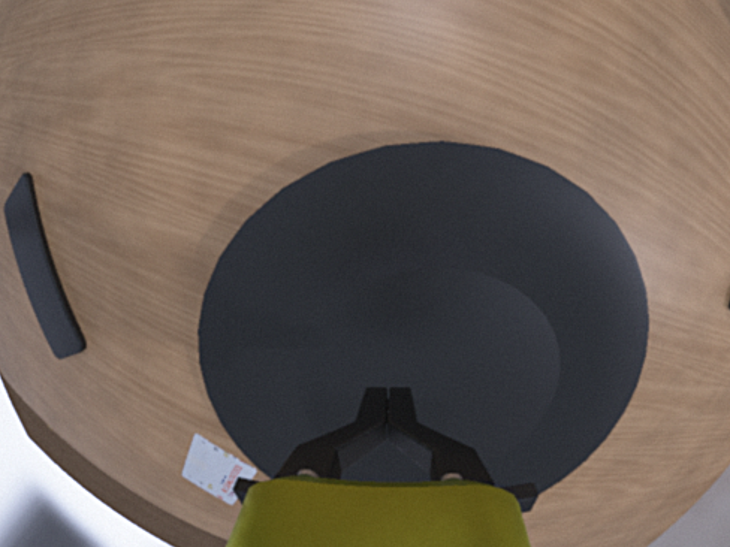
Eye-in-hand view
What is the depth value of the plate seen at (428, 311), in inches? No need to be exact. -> about 6 in
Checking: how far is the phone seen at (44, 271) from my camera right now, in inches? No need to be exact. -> about 7 in
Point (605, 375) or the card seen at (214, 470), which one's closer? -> point (605, 375)
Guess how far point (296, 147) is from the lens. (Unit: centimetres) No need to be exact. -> about 13 cm
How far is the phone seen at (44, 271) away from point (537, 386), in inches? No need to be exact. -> about 14 in
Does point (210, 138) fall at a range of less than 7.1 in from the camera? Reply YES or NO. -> YES
